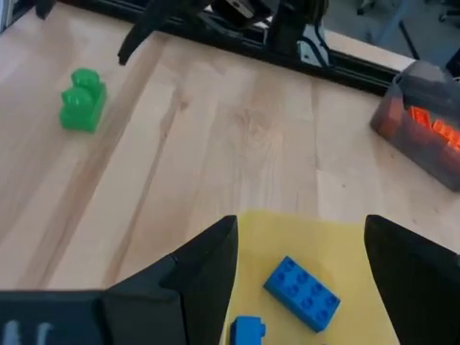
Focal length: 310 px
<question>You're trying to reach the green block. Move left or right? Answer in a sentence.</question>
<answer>I'm going with left.</answer>
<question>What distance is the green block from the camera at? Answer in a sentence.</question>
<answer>I'd say 0.314 m.</answer>
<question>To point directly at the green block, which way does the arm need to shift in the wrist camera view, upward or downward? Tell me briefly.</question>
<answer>Up from the camera's view.</answer>
